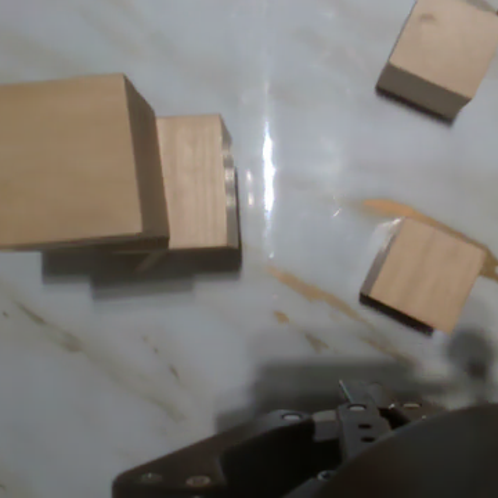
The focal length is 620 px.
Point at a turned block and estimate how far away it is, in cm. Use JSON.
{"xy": [428, 264], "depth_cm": 34.1}
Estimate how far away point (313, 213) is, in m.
0.393
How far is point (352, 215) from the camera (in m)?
0.392
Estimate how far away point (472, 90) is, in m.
0.341
